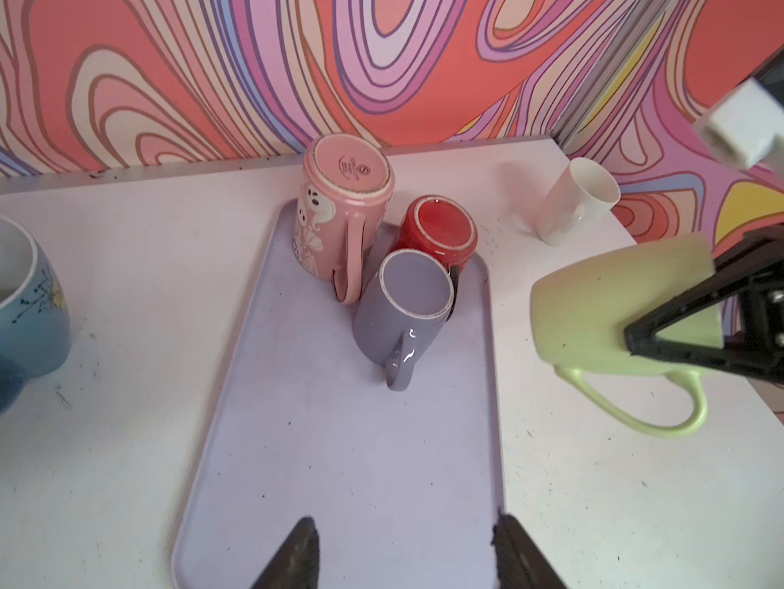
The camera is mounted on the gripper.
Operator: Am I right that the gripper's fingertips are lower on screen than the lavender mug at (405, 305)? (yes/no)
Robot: Yes.
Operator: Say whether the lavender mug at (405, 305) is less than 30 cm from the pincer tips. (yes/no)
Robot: Yes
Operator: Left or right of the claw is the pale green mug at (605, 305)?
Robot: It's right for the pale green mug at (605, 305).
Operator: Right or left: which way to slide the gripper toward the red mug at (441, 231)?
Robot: Right, as far as I can tell.
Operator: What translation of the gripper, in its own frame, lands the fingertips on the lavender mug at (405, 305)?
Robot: Move 0.002 m to the right, 0.052 m down and 0.249 m forward.
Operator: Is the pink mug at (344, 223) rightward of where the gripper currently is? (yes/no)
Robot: No
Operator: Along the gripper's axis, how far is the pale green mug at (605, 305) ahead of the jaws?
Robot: Something like 0.153 m.
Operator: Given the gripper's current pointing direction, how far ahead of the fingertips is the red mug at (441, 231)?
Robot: 0.334 m along the approach axis.
